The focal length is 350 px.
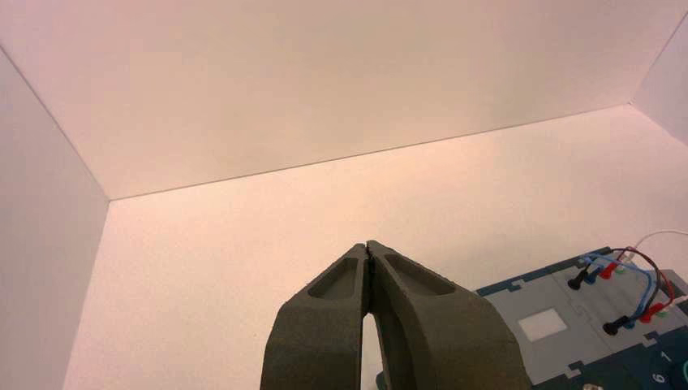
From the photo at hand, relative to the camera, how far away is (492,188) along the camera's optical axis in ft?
2.091

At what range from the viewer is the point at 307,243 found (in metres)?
0.569

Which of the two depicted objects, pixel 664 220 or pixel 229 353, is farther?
pixel 664 220

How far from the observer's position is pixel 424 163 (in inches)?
26.93

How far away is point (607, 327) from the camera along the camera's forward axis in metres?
0.382

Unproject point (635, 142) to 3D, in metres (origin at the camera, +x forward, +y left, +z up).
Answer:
(0.712, -0.598, 0.113)

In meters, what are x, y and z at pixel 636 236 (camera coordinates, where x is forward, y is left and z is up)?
(0.562, -0.474, -0.062)

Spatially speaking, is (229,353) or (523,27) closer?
(229,353)

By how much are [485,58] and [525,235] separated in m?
0.314

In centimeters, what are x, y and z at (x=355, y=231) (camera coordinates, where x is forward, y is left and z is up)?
(58.1, -2.1, -5.6)

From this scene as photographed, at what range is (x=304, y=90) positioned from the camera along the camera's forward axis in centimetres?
57.7

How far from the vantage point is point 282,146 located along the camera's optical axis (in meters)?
0.647

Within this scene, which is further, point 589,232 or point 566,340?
point 589,232

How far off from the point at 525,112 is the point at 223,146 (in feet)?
2.003

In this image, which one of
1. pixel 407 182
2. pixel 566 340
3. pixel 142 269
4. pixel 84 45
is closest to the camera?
pixel 566 340

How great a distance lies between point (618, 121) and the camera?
2.485ft

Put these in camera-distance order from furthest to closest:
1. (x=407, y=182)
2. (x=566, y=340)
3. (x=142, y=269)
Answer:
(x=407, y=182)
(x=142, y=269)
(x=566, y=340)

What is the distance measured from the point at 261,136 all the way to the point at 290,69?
13.3cm

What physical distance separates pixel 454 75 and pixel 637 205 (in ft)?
1.278

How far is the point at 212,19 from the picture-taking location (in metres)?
0.470

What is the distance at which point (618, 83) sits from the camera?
29.16 inches

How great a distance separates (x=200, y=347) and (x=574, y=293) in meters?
0.473

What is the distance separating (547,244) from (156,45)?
25.59 inches
